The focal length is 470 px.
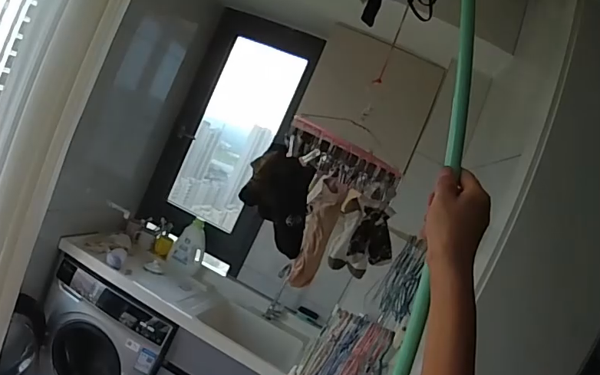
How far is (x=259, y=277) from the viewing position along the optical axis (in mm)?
2306

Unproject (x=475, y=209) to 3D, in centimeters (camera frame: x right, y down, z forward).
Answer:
(17.7, 1.8, 44.9)

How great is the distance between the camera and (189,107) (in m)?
2.343

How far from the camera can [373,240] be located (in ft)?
3.659

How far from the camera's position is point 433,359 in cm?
41.0

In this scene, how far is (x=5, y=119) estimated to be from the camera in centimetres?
107.4

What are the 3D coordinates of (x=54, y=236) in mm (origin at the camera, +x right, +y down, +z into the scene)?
(-1010, 195, 1761)

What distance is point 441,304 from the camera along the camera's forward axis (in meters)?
0.424

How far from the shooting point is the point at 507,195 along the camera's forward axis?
0.862m

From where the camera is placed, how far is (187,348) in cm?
173.1

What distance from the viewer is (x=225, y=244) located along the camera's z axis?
220.3 cm
